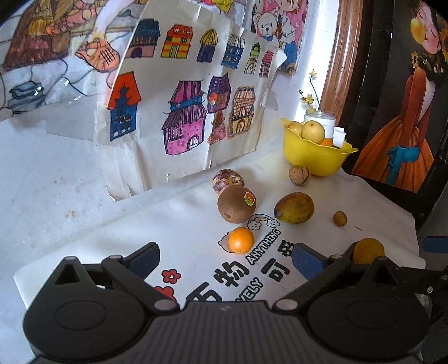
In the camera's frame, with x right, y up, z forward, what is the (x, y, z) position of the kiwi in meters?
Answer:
(0.015, -0.014, 0.291)
